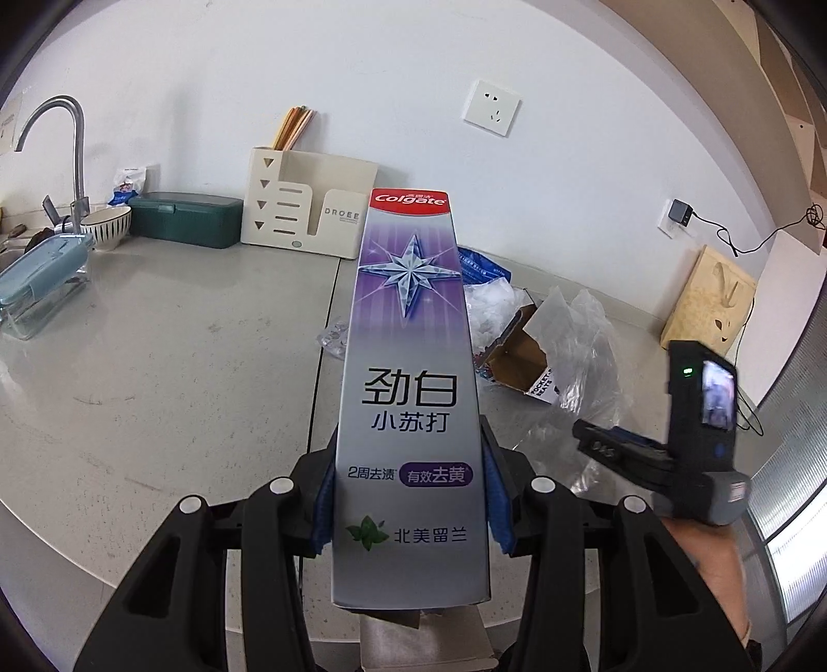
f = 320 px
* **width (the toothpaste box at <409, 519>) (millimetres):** 46
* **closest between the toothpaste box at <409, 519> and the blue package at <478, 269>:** toothpaste box
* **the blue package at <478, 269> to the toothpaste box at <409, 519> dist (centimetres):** 39
